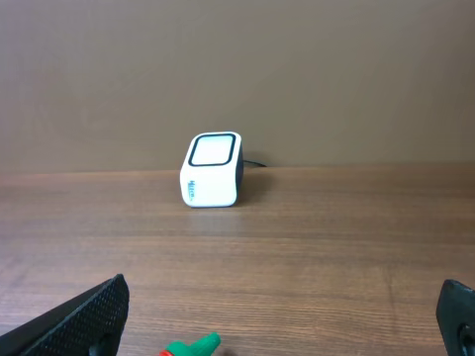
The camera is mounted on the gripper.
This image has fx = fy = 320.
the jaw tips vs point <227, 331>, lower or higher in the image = higher
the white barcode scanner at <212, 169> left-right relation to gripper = left
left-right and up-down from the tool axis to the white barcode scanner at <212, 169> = 11 cm to the left and 13 cm down
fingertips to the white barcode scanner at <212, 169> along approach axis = 39 cm
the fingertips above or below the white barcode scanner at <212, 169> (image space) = below
